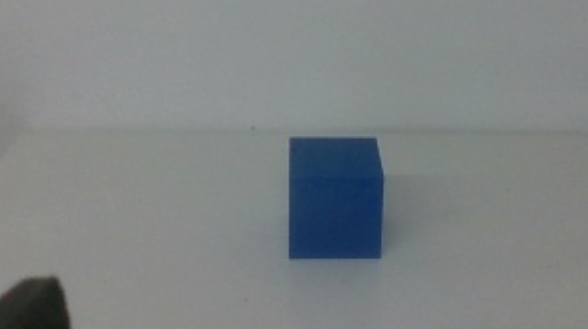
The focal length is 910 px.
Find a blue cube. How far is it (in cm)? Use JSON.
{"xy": [336, 167], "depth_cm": 48.4}
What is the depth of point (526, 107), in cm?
64.6
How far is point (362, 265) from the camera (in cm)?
49.3
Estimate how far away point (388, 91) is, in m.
0.642
